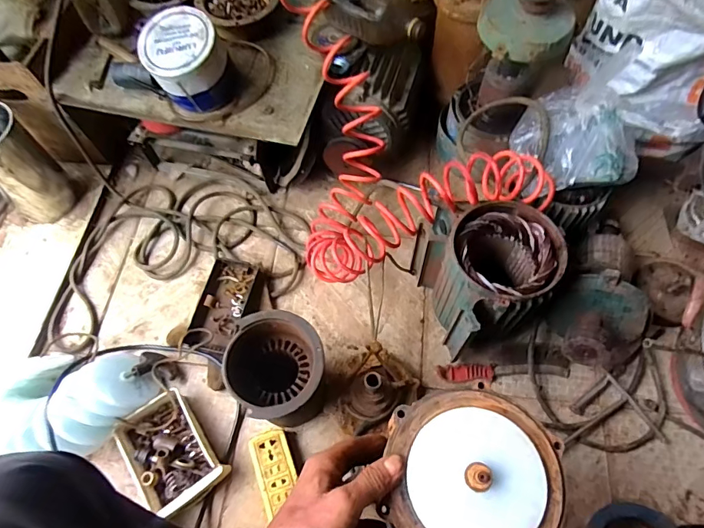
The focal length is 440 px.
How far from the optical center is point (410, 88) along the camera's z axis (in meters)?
0.896

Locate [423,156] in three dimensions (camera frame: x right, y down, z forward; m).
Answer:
(0.162, -0.241, 1.001)

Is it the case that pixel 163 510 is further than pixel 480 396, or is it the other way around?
pixel 163 510

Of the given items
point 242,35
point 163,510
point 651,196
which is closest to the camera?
point 163,510

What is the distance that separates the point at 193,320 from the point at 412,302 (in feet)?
1.338

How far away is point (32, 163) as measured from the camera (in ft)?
2.812

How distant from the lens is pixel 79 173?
0.994 m

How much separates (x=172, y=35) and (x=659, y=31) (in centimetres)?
76.9

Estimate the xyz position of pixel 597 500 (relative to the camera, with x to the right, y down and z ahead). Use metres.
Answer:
(0.384, 0.370, 0.660)

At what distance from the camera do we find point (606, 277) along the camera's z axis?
0.666m

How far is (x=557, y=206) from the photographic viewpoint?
29.26 inches

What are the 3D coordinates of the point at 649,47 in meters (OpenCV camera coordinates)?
(0.486, -0.353, 0.734)

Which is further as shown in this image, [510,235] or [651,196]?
[651,196]

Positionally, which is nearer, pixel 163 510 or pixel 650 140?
pixel 163 510

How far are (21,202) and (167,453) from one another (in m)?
0.599

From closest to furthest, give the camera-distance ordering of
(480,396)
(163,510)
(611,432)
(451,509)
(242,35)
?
(451,509) < (480,396) < (163,510) < (611,432) < (242,35)

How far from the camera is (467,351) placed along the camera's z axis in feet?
2.552

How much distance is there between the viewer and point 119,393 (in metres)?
0.708

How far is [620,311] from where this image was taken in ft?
2.224

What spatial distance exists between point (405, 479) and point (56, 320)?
777mm

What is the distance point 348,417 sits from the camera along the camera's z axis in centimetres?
70.2

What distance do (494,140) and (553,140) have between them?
0.457ft

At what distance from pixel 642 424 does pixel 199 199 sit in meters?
0.932
